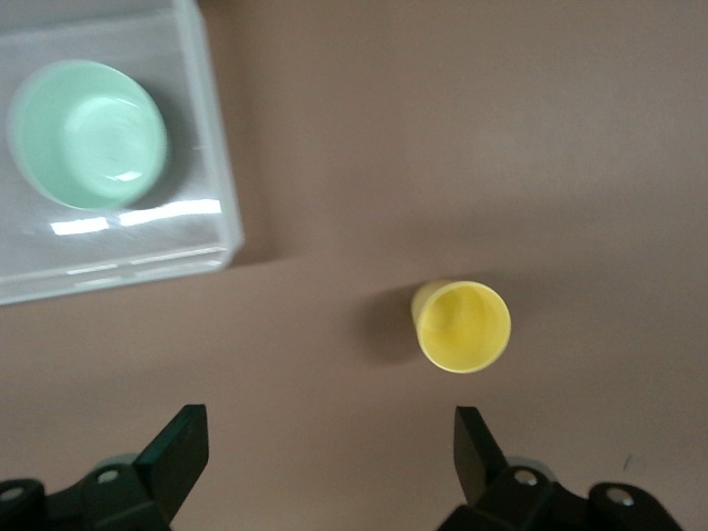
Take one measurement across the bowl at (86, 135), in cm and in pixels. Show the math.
Real size ~ 12.5 cm
Edges: (87, 61), (87, 208)
Size in the image = 208 - 61 = 147 px
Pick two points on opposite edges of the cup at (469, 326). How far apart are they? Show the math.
Real size ~ 8.0 cm
Edges: (415, 326), (510, 326)
Size in the image = 510 - 415 = 95 px
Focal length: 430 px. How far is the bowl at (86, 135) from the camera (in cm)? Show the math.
Distance = focal length * real size / size in the image = 430 * 12.5 / 147 = 36.6 cm
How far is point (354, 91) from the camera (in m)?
0.40
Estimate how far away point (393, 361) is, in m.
0.44
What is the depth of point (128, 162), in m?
0.40
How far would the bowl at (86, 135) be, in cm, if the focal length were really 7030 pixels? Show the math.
Distance = focal length * real size / size in the image = 7030 * 12.5 / 147 = 597.8 cm
